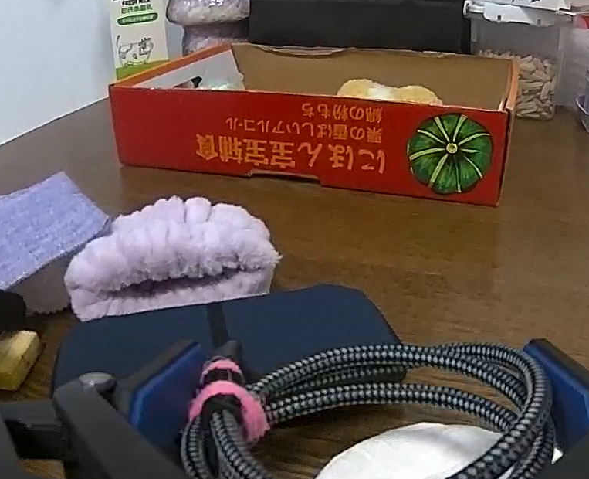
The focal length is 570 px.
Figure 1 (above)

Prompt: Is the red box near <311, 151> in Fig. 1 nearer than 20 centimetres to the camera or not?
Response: No

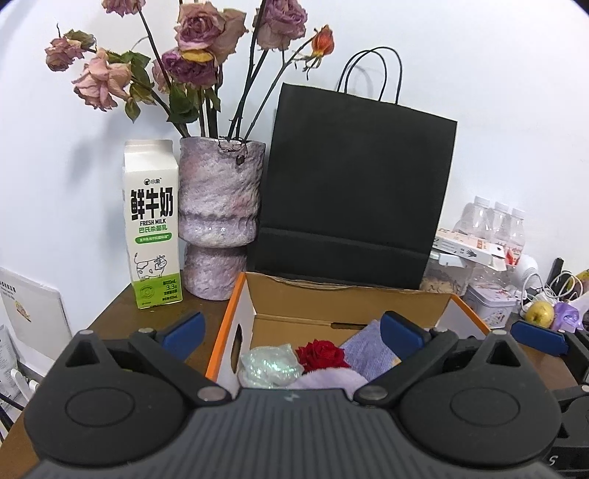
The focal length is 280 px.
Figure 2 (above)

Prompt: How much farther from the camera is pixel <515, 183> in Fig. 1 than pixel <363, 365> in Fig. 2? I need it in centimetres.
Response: 15.1 centimetres

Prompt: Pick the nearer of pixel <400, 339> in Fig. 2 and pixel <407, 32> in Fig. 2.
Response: Pixel <400, 339> in Fig. 2

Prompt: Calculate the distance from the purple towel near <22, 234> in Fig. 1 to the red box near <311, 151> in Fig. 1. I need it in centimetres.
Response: 21.6 centimetres

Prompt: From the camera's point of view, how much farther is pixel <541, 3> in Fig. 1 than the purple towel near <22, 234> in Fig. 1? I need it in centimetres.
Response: 21.8 centimetres

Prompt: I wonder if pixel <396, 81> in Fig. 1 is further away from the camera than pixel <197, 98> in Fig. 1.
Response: Yes

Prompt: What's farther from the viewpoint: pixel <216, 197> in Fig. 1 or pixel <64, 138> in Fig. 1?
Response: Pixel <64, 138> in Fig. 1

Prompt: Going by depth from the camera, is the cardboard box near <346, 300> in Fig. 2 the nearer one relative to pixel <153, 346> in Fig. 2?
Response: No

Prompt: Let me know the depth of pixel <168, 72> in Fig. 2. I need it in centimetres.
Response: 22.4 centimetres

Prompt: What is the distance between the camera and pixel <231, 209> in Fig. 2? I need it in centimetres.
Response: 34.8 centimetres

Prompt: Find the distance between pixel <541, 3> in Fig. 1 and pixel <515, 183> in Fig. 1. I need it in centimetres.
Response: 21.7 centimetres

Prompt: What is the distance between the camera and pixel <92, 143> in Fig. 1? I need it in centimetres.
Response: 55.8 centimetres

